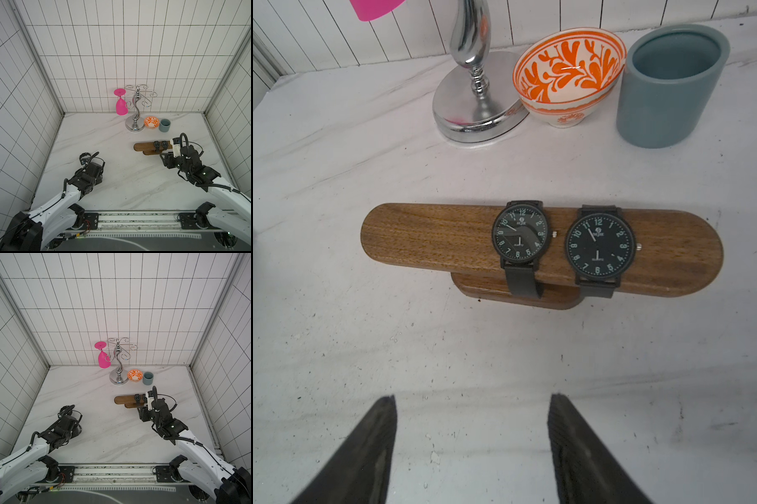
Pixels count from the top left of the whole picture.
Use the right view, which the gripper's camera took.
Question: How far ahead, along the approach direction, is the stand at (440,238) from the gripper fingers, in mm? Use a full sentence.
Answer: Ignoring sideways offset, the stand at (440,238) is ahead of the fingertips along the tool axis by 140 mm.

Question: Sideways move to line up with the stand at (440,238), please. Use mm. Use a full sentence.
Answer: Laterally, the stand at (440,238) lies away from the gripper tips by 25 mm left.

